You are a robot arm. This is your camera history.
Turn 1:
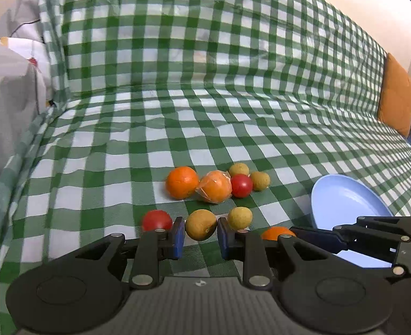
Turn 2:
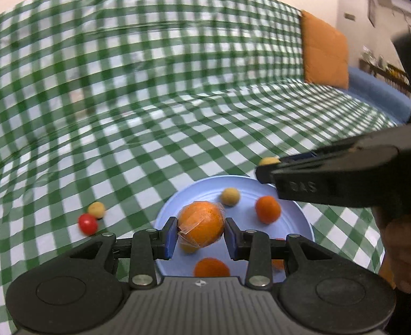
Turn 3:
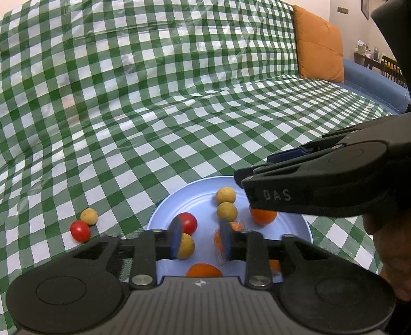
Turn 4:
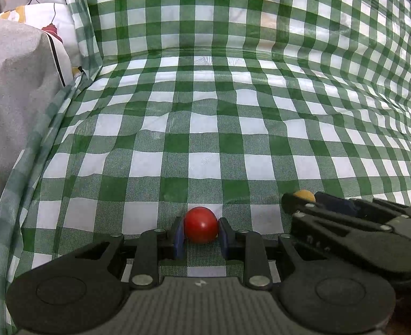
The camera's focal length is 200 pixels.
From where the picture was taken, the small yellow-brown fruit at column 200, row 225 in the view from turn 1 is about 14.4 cm away.
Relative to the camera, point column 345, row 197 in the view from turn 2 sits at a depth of 7.8 cm.
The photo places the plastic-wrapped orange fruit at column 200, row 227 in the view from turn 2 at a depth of 13.2 cm.
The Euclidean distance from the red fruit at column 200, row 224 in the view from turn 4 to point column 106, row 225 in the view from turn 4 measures 9.0 cm.
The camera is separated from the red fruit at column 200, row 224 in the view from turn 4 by 14.2 cm.
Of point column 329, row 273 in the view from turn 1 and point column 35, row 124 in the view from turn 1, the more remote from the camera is point column 35, row 124 in the view from turn 1.
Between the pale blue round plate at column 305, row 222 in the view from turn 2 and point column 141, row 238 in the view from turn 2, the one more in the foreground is point column 141, row 238 in the view from turn 2.
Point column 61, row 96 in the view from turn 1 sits 31.7 cm from the camera.
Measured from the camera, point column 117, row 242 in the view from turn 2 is 8.9 cm away.
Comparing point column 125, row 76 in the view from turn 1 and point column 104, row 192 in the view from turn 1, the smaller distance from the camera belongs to point column 104, row 192 in the view from turn 1.
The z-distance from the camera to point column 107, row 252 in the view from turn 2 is 7.2 cm.
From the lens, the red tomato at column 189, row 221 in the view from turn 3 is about 23.2 cm away.
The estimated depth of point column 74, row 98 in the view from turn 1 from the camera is 37.4 cm.
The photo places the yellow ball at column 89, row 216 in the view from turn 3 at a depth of 24.3 cm.
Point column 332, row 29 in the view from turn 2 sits 79.4 cm from the camera.
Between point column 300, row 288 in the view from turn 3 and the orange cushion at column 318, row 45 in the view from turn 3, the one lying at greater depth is the orange cushion at column 318, row 45 in the view from turn 3.
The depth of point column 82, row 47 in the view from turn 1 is 32.0 cm.
